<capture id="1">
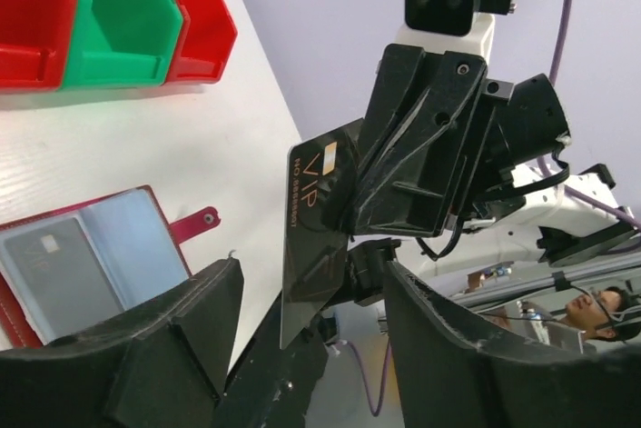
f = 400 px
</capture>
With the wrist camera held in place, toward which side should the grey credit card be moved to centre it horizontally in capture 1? right
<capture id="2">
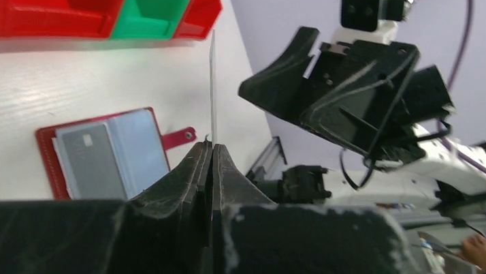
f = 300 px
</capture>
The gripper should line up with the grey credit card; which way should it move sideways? left
